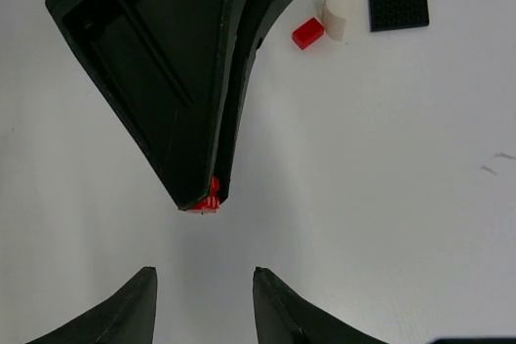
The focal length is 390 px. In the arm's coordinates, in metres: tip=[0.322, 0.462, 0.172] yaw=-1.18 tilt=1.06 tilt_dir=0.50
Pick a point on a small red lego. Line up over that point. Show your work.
Small red lego: at (311, 31)
Going straight down, the gripper lands at: (247, 287)
Error right in the image ≈ 0.064 m
Error up in the image ≈ 0.227 m
Image right, in the arm's axes = (cos(yaw), sin(yaw)) = (cos(-1.18), sin(-1.18)) = (0.381, -0.925)
Image up, in the arm's axes = (-sin(yaw), cos(yaw)) = (0.925, 0.381)
Move = error right × image right + error up × image up = 0.064 × (0.381, -0.925) + 0.227 × (0.925, 0.381) = (0.234, 0.027) m
New position = tip + move = (0.322, 0.462) + (0.234, 0.027) = (0.556, 0.489) m
Distance to move = √(0.234² + 0.027²) = 0.236 m
Lined up before the move (within 0.02 m)? 0.236 ≥ 0.02, so no
